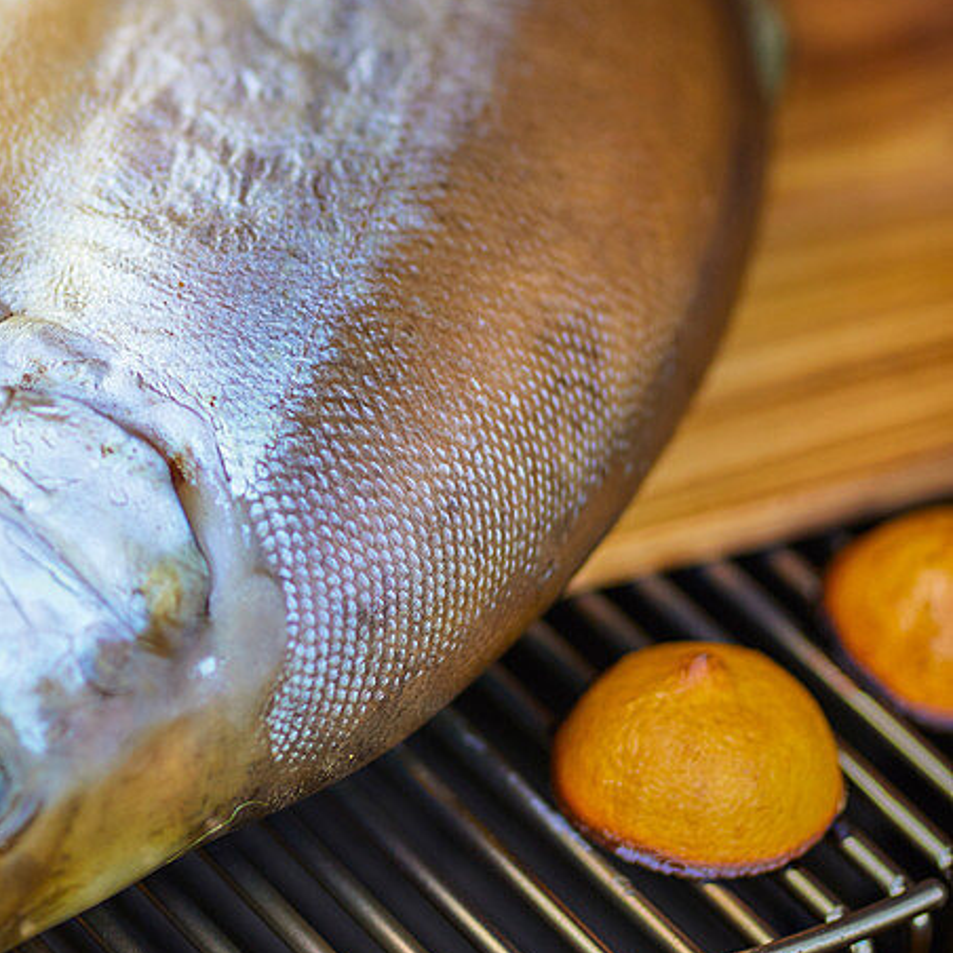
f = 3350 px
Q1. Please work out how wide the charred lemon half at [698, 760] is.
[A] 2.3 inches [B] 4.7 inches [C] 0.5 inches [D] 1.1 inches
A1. [A] 2.3 inches

